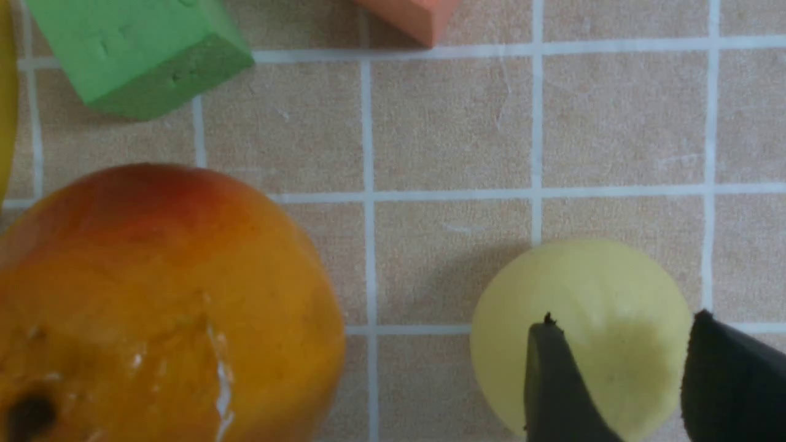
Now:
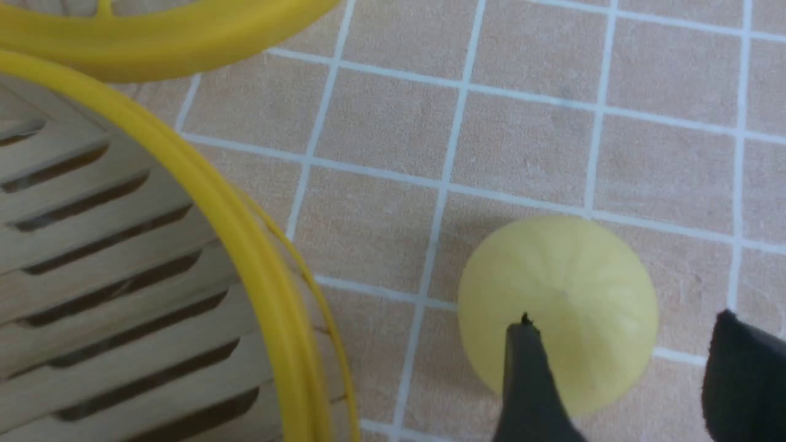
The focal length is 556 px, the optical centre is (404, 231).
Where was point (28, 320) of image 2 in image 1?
out of view
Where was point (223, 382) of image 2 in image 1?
out of view
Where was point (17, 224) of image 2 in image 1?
out of view
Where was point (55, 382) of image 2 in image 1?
out of view
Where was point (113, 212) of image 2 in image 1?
out of view
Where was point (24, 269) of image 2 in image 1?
out of view
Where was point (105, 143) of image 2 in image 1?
out of view
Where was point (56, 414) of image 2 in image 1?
out of view
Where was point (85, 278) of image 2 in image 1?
out of view
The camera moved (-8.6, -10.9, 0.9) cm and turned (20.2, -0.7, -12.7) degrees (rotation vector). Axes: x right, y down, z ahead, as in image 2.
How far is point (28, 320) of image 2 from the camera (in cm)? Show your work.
In image 1: out of view, so can't triangulate
Estimated depth: about 14.9 cm
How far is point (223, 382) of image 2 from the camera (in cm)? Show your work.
In image 1: out of view, so can't triangulate
Estimated depth: about 13.9 cm
